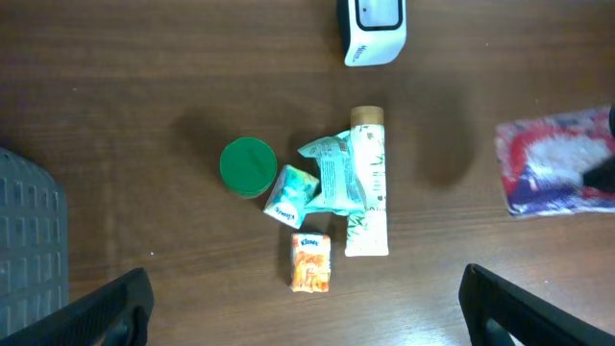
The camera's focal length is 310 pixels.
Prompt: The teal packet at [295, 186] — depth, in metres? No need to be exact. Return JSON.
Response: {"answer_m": 0.42}

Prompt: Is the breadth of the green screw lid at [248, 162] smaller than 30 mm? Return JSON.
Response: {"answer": false}

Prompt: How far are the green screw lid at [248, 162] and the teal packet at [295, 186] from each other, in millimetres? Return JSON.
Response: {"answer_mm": 83}

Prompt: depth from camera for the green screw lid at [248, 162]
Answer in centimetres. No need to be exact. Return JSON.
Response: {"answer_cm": 36}

